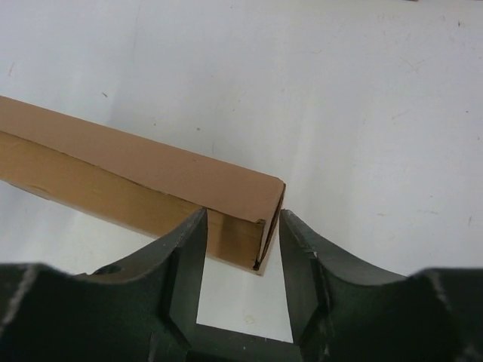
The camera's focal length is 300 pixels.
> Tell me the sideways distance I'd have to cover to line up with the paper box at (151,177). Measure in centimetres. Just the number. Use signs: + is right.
-6.0
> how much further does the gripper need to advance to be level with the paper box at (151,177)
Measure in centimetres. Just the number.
4.4
